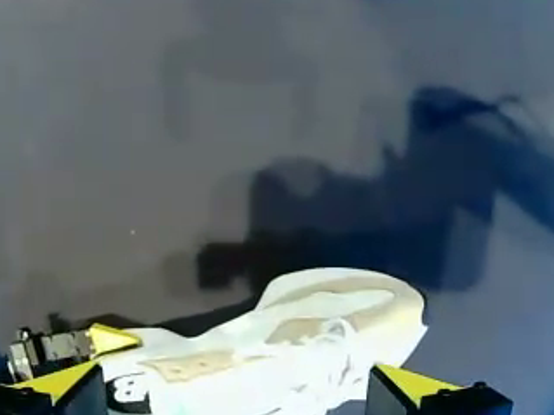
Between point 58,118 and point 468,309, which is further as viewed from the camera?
point 468,309

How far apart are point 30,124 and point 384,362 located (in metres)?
0.363

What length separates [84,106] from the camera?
285 millimetres

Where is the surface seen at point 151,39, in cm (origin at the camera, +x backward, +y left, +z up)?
(-29.0, 10.8, 15.4)

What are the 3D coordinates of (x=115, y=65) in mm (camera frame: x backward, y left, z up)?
(-288, 141, 131)

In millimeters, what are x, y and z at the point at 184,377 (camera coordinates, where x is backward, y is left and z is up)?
(-182, 50, -94)

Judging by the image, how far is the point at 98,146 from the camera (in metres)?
0.286

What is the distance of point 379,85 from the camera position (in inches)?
11.98

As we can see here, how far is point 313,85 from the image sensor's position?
300mm

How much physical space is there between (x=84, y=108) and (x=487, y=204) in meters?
0.382

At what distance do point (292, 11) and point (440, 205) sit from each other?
218mm

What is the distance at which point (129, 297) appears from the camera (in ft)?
0.938

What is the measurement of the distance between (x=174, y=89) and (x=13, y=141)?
167 millimetres

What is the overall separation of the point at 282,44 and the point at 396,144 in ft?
0.432

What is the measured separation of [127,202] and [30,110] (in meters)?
0.140

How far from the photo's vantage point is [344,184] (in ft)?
0.987

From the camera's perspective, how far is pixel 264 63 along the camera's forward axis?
0.297 meters

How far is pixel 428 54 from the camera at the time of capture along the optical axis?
0.309 m

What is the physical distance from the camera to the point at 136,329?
28.6 cm

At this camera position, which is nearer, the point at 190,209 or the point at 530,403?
the point at 190,209

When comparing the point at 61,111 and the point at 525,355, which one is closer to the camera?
the point at 61,111
